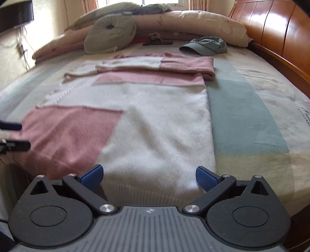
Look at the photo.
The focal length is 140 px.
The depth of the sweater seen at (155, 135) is 0.19 m.
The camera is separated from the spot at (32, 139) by 0.21 m.
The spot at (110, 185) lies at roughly 0.15 m from the camera.
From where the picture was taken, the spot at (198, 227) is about 0.05 m away.
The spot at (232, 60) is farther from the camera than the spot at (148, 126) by 0.26 m.
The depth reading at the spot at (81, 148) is 0.19 m.
